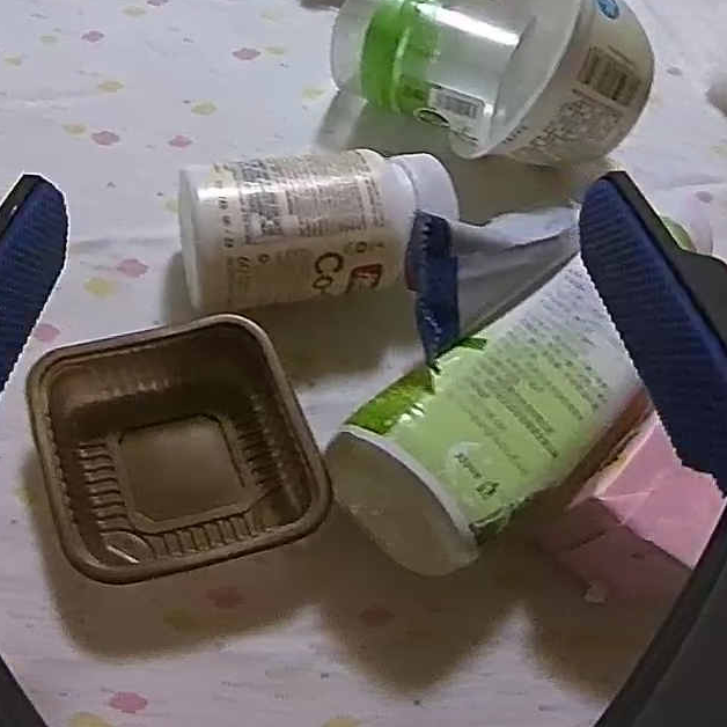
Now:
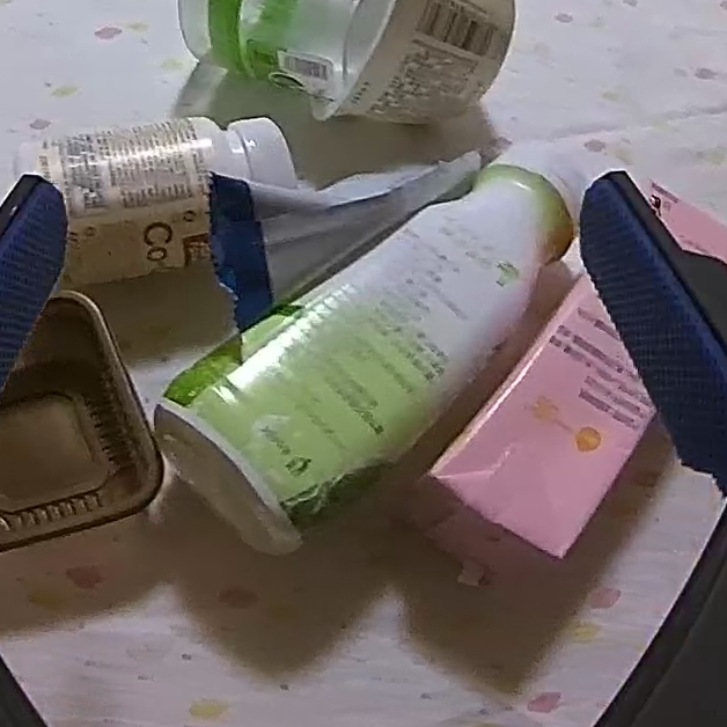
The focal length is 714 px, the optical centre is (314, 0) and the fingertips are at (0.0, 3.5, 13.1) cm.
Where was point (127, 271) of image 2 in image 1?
[284, 297]
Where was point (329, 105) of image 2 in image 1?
[475, 144]
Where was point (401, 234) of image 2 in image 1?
[564, 273]
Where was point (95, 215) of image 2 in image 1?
[270, 242]
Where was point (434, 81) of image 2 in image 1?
[583, 128]
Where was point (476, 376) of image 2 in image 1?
[627, 406]
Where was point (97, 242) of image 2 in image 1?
[269, 268]
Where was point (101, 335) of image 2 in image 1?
[268, 359]
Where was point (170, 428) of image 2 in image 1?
[351, 454]
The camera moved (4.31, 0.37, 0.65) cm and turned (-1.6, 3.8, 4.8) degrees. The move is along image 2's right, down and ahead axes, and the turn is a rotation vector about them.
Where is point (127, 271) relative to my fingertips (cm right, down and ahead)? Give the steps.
Match in image 1: (284, 297)
Lens distortion: too large to triangulate
Depth by eye ≈ 20.0 cm
Right of the camera ≈ -5.7 cm
Down from the camera ≈ 8.2 cm
From the fingertips = (right, down, depth) − fingertips = (-5.7, 8.2, 20.0) − (0.0, 3.5, 13.1) = (-5.7, 4.7, 6.9) cm
Between the fingers? no
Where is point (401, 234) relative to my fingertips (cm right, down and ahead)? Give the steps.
Match in image 1: (564, 273)
Lens distortion: too large to triangulate
Depth by eye ≈ 18.9 cm
Right of the camera ≈ 2.4 cm
Down from the camera ≈ 6.5 cm
From the fingertips = (right, down, depth) − fingertips = (2.4, 6.5, 18.9) − (0.0, 3.5, 13.1) = (2.4, 3.0, 5.8) cm
Between the fingers? no
